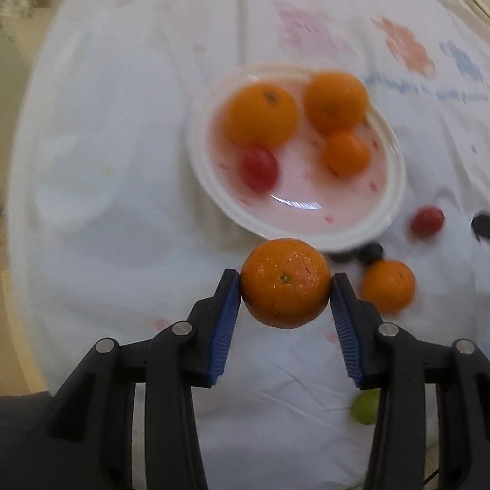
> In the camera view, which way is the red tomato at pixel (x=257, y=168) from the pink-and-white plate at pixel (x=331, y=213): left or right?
Left
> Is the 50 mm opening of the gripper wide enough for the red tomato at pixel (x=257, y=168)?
Yes
